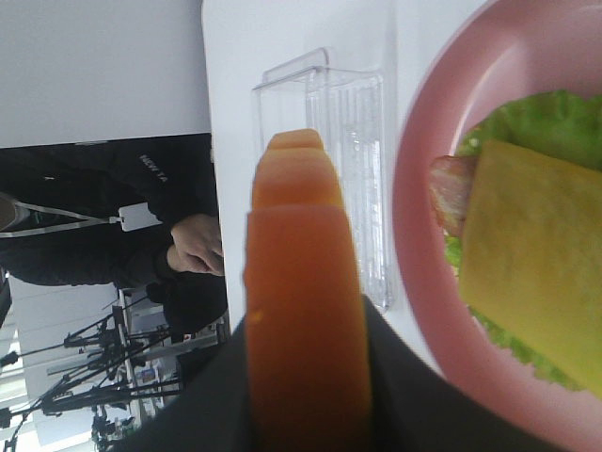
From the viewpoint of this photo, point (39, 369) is 418.1 cm away.
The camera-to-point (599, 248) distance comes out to 16.2 cm.
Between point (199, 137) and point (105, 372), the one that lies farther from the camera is point (105, 372).
